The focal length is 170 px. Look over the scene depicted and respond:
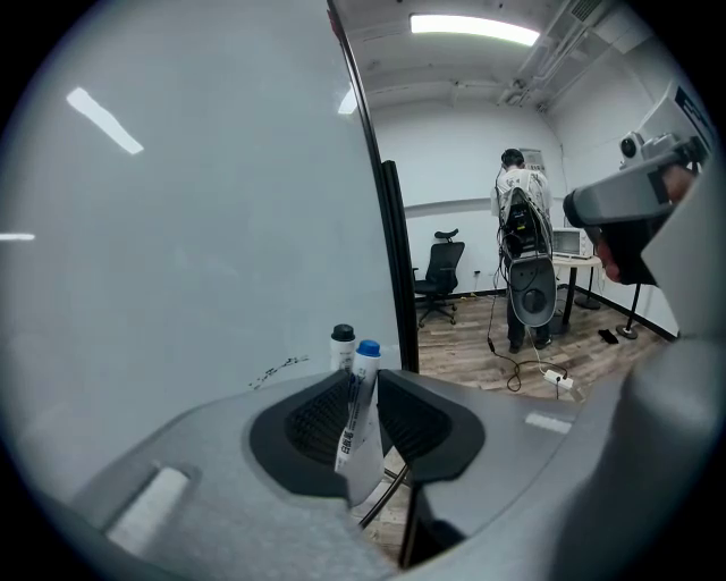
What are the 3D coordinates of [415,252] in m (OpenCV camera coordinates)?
(0.777, -0.509, 2.407)

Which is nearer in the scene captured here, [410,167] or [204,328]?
[204,328]

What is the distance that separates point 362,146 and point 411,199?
2.368m

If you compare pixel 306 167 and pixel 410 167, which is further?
pixel 410 167

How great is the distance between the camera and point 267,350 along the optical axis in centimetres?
10.7

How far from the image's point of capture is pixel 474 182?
1.907 meters

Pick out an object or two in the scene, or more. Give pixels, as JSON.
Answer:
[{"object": "person", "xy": [513, 160]}, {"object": "blue-capped marker", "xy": [354, 427]}, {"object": "black-capped marker", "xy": [340, 340]}, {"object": "whiteboard", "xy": [169, 227]}]

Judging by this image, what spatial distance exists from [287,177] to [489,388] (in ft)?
4.938

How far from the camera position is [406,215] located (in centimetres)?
228.2

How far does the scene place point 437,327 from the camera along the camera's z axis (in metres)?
1.860

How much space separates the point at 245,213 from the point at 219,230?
20 millimetres

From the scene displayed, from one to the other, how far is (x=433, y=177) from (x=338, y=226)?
2573 millimetres

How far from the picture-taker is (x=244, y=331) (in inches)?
3.76

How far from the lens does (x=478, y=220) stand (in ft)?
6.771

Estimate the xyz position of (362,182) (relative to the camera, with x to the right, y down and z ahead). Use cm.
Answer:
(0.0, -12.0, 17.7)

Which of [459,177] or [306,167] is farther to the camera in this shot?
[459,177]

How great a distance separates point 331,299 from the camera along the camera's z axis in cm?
15.2

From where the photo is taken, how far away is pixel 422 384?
0.280 feet
